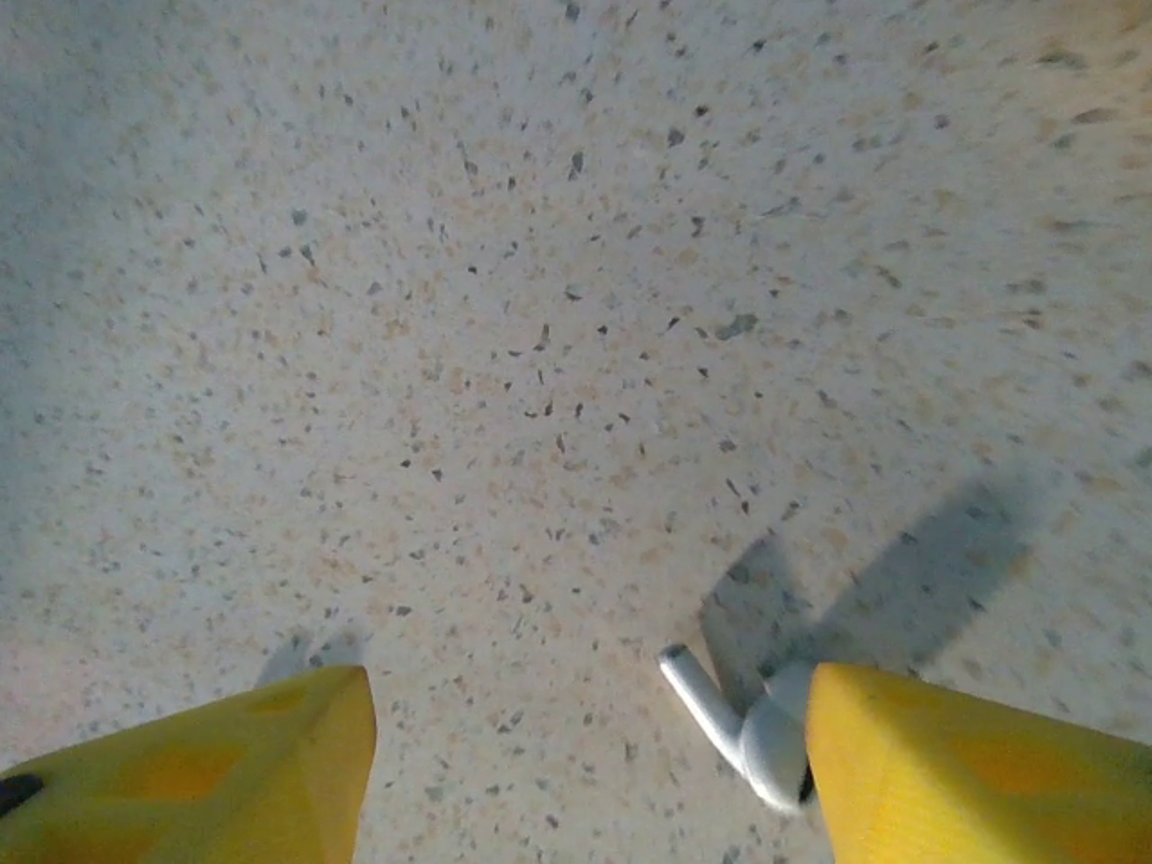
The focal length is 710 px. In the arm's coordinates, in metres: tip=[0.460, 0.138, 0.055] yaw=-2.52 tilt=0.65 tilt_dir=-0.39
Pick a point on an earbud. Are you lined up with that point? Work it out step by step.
Earbud: pixel (771, 755)
Where the gripper would land, going straight down: (665, 644)
Gap right in the image ≈ 0.019 m
Gap up in the image ≈ -0.016 m
Image right, in the arm's axes = (cos(yaw), sin(yaw)) = (cos(-2.52), sin(-2.52)) = (-0.813, -0.582)
Image up, in the arm's axes = (-sin(yaw), cos(yaw)) = (0.582, -0.813)
Move = gap right × image right + gap up × image up = 0.019 × (-0.813, -0.582) + (-0.016) × (0.582, -0.813) = (-0.025, 0.002) m
Goal = tip + move = (0.460, 0.138) + (-0.025, 0.002) = (0.435, 0.140) m
Length of the move = √((-0.025)² + 0.002²) = 0.025 m
Lined up (within 0.02 m)? 0.025 ≥ 0.02, so no
